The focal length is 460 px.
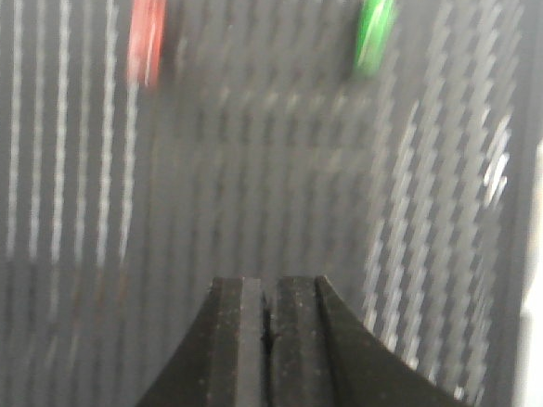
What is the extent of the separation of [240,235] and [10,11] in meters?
0.221

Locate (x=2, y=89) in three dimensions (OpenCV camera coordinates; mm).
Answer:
(-186, -79, 317)

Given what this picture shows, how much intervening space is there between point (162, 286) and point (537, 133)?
0.270 metres

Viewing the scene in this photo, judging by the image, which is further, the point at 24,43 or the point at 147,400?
the point at 24,43

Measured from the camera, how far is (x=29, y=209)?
0.325m

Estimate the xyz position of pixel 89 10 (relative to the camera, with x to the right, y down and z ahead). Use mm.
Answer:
(-125, -133, 314)

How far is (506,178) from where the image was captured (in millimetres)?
327

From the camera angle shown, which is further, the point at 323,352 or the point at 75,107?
the point at 75,107

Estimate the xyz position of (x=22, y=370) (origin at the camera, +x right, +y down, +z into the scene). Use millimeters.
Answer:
(-177, 119, 333)

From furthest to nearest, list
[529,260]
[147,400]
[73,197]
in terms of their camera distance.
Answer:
[73,197] > [529,260] > [147,400]

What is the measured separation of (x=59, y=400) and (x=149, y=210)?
0.495 ft

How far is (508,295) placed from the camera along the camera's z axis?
298 mm

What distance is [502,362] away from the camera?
0.300m

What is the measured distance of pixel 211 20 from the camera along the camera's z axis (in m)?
0.316

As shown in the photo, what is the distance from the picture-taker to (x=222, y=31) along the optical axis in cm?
31.7

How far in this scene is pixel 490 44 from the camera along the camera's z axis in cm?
32.0

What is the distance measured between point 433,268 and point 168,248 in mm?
189

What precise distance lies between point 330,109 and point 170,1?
0.134m

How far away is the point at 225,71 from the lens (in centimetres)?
31.9

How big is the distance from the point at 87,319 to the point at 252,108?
0.190 metres

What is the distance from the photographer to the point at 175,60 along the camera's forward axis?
1.042 ft

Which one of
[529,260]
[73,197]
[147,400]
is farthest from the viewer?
[73,197]

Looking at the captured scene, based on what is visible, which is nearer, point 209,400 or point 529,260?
point 209,400
